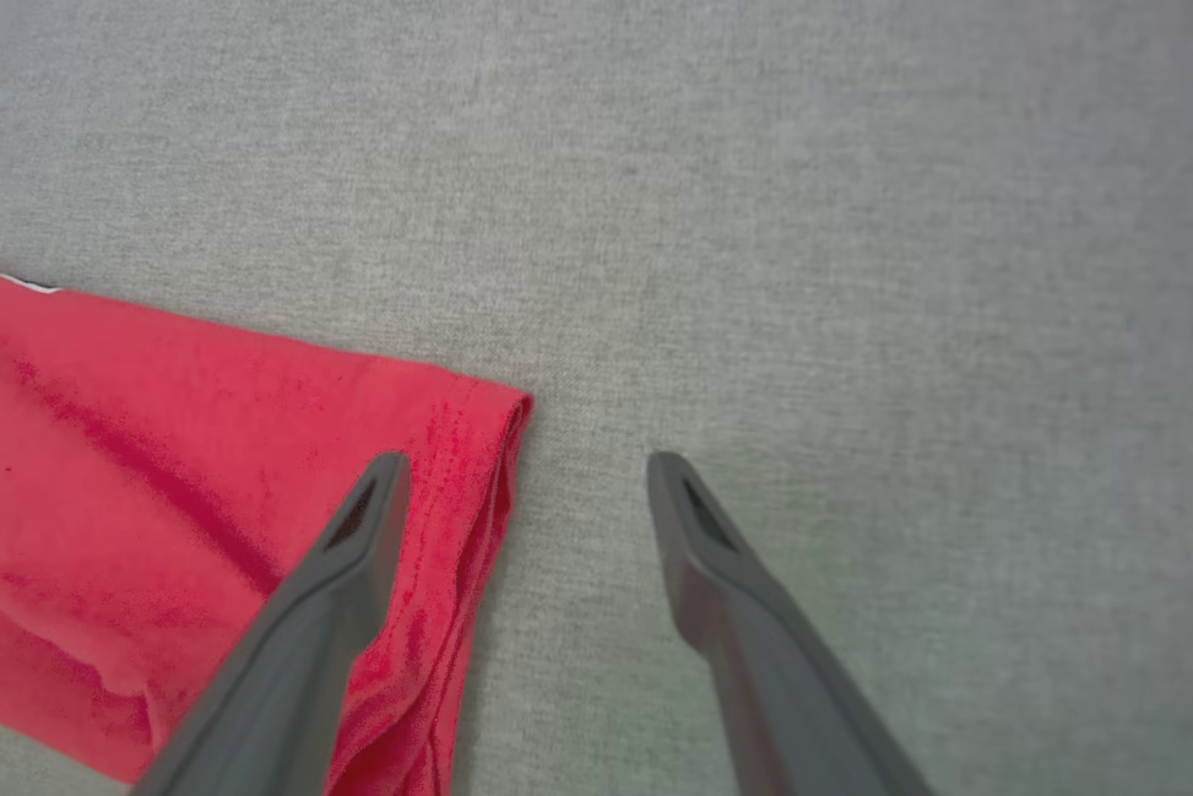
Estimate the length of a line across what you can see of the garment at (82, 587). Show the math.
Actual size: about 13.0 cm
Edges: (48, 744), (143, 308)
Size in the image = sqrt((143 - 48)^2 + (744 - 308)^2) = 446 px
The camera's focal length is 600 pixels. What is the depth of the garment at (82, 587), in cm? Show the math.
Depth = focal length * actual size / size in the image = 600 * 13.0 / 446 = 17.5 cm
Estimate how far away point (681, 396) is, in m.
0.145
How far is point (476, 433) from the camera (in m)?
0.149
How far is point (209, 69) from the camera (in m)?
0.192
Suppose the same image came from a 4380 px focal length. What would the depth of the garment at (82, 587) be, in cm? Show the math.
Depth = focal length * actual size / size in the image = 4380 * 13.0 / 446 = 127.7 cm
